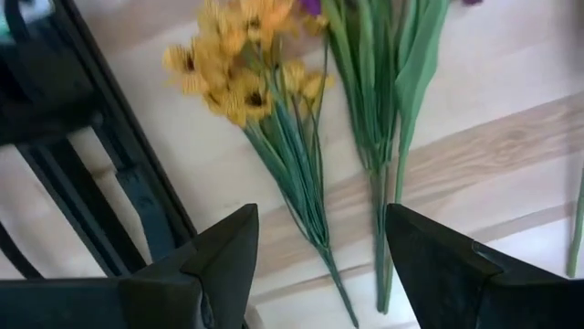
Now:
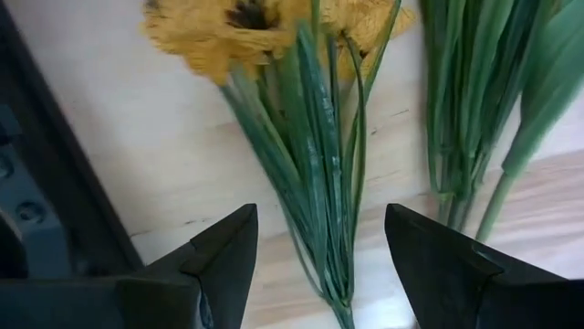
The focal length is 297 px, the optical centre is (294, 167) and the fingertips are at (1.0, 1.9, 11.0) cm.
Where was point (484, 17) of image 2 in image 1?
[363, 77]
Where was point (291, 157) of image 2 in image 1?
[280, 158]
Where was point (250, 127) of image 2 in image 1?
[258, 146]
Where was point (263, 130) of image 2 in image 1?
[265, 146]
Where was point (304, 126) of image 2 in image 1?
[285, 141]
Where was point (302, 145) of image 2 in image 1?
[285, 151]
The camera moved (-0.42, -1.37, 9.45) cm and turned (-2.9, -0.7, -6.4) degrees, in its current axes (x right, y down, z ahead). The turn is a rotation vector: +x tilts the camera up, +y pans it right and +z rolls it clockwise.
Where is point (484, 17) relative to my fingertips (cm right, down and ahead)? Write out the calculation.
Same point in image 1: (363, 77)
Lens distortion: small
With the camera's turn undone = (363, 77) rotated by (2.9, 0.7, 6.4) degrees = (379, 69)
Shift in x = 379 − 484 = -105 px
Pixels from centre = 379 − 294 = 85 px
Depth = (focal length × move right − pixels from centre × move ahead) / shift = (297 × (-0.42) − 85 × 9.45) / (-105) = (-124.74 − 803.25) / (-105) = -927.99 / (-105) = 8.8 cm
Right of the camera = (x − centre x) × depth / focal length = (484 − 294) × 8.8 / 297 = 5.6 cm
Down from the camera = (y − centre y) × depth / focal length = (17 − 167) × 8.8 / 297 = -4.4 cm
Offset = (right, down, depth) − fingertips = (5.6, -4.4, 8.8) − (1.0, 1.9, 11.0) = (4.6, -6.3, -2.2) cm
Would closing now pinch that exact spot? no
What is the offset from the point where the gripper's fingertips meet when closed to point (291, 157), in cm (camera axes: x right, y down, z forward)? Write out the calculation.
Same point in image 1: (280, 158)
Lens distortion: small
With the camera's turn undone = (280, 158) rotated by (2.9, 0.7, 6.4) degrees = (286, 142)
Shift in y = 142 − 157 = -15 px
Pixels from centre = 142 − 167 = -25 px
Depth = (focal length × move down − pixels from centre × move ahead) / shift = (297 × (-1.37) − (-25) × 9.45) / (-15) = (-406.89 − (-236.25)) / (-15) = -170.64 / (-15) = 11.4 cm
Right of the camera = (x − centre x) × depth / focal length = (291 − 294) × 11.4 / 297 = -0.1 cm
Down from the camera = (y − centre y) × depth / focal length = (157 − 167) × 11.4 / 297 = -0.4 cm
Offset = (right, down, depth) − fingertips = (-0.1, -0.4, 11.4) − (1.0, 1.9, 11.0) = (-1.1, -2.3, 0.4) cm
Would closing now pinch that exact spot? no
